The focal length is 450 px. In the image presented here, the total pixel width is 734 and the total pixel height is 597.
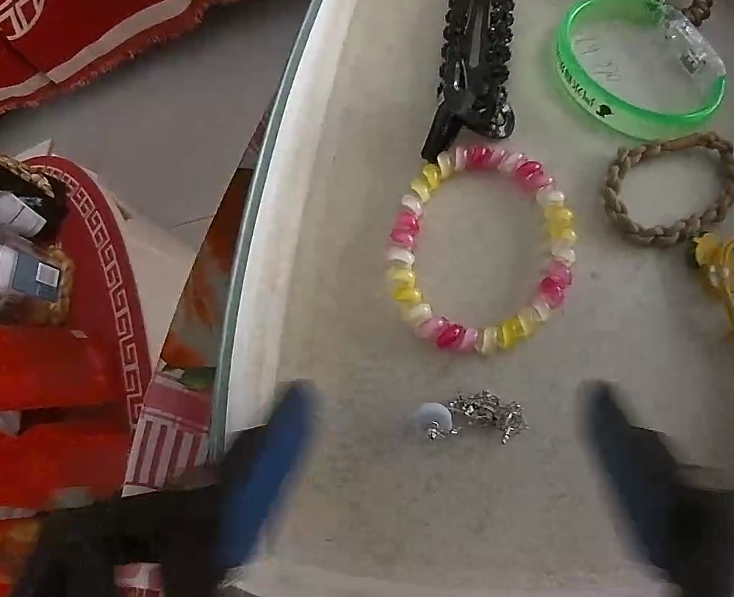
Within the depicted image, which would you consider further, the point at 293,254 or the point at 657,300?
the point at 293,254

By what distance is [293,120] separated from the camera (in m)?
0.157

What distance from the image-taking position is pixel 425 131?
0.166 metres

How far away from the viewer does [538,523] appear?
128 mm

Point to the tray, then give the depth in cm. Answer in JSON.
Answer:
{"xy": [295, 118], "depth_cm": 15.8}

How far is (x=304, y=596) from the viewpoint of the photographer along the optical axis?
12.5cm

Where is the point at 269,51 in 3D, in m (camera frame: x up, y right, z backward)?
(0.540, -0.239, -0.891)

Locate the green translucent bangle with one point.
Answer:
(638, 59)

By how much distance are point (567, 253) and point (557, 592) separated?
0.118 metres

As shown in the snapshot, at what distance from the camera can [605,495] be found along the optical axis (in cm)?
12.5

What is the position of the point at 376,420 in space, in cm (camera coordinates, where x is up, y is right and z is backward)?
(-4.1, 0.2, -14.8)

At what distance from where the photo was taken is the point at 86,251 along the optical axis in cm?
47.1

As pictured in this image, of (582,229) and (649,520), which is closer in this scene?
(649,520)

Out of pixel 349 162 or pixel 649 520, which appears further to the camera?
pixel 349 162

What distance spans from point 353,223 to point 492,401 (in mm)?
80

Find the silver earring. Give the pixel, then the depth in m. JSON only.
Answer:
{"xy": [480, 419], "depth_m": 0.140}

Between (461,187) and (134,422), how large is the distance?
409 millimetres

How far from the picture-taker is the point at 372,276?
0.520ft

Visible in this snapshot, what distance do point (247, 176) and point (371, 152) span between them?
0.049 meters

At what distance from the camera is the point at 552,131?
152 millimetres
